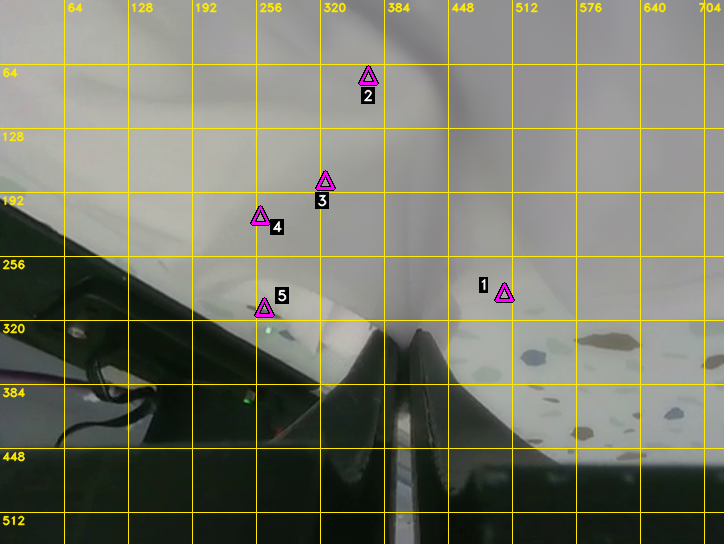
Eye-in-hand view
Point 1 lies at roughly 23 centimeters from the camera.
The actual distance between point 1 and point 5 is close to 11 centimeters.
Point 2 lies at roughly 17 centimeters from the camera.
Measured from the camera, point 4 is 22 centimeters away.
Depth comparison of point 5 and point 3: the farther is point 5.
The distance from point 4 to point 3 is 3 centimeters.
